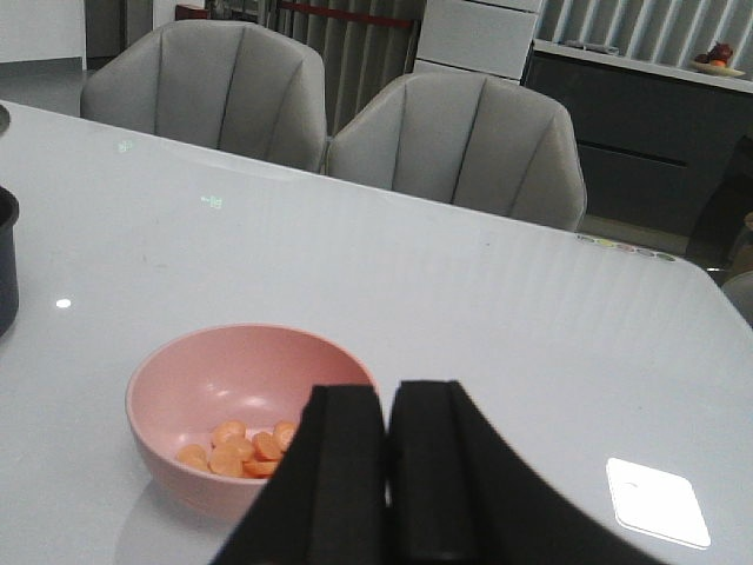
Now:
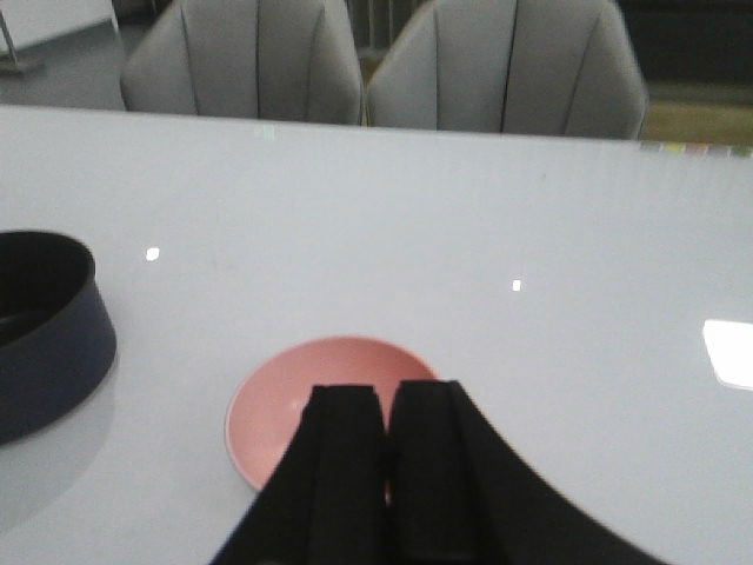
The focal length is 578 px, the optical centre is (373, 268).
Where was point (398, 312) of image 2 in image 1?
[331, 332]
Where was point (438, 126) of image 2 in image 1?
[392, 188]
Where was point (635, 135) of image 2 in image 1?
[573, 229]
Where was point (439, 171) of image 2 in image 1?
[390, 220]
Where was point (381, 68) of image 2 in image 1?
[347, 129]
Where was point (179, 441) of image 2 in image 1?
[66, 418]
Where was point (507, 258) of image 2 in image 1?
[447, 302]
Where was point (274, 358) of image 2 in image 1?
[195, 336]
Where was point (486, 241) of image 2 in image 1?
[428, 285]
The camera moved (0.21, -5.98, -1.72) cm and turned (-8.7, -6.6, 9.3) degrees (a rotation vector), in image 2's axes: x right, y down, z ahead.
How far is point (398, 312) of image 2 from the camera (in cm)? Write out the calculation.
Match in image 1: (331, 332)
Lens distortion: small
Corrected for the turn = (331, 332) rotated by (8.7, 6.6, -9.3) degrees = (401, 245)
Parallax in y = 245 - 312 = -67 px
Pixels from centre = 245 - 268 = -23 px
Depth = (focal length · move down - pixels from centre · move ahead) / parallax = (578 · (-5.98) - (-23) · (-1.72)) / (-67) = (-3456.44 - 39.56) / (-67) = -3496 / (-67) = 52.2 cm
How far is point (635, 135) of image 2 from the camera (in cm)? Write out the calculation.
Match in image 1: (573, 229)
Lens distortion: small
Corrected for the turn = (573, 229) rotated by (8.7, 6.6, -9.3) degrees = (640, 95)
Parallax in y = 95 - 135 = -40 px
Pixels from centre = 95 - 268 = -173 px
Depth = (focal length · move down - pixels from centre · move ahead) / parallax = (578 · (-5.98) - (-173) · (-1.72)) / (-40) = (-3456.44 - 297.56) / (-40) = -3754 / (-40) = 93.8 cm
